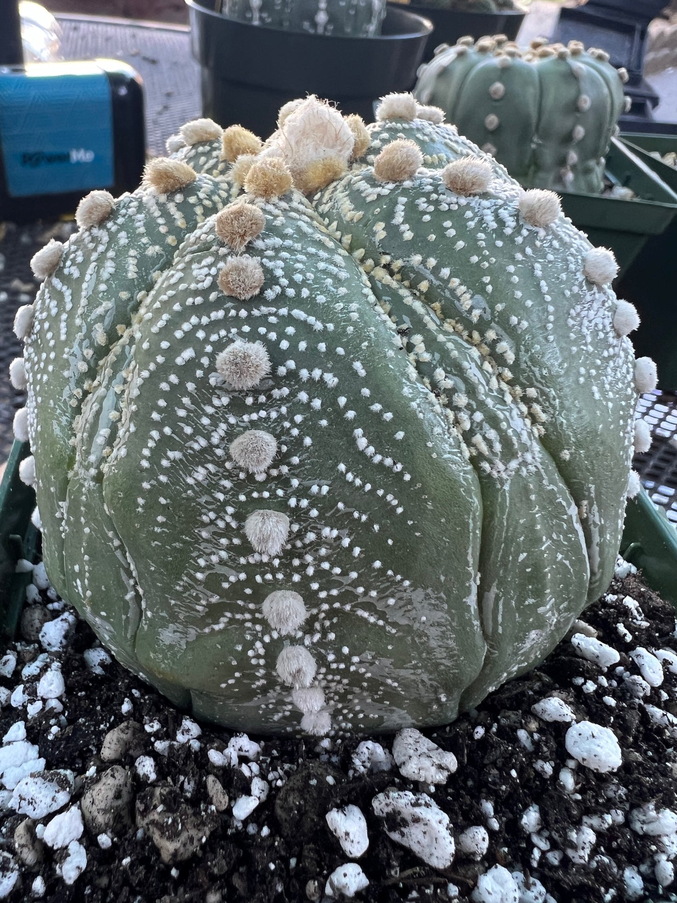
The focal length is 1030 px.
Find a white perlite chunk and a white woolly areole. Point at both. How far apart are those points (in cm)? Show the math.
White perlite chunk: at (418, 825), depth ≈ 13.1 cm
White woolly areole: at (314, 135), depth ≈ 13.2 cm
Difference in the image plane ≈ 9.0 cm
Depth difference = 13.2 − 13.1 = 0.1 cm
Straight-line distance = √(difference in the image plane² + depth difference²) = √(9.0² + 0.1²) = 9.0 cm
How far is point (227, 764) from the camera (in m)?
0.138
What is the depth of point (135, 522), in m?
0.124
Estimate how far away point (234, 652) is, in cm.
13.0
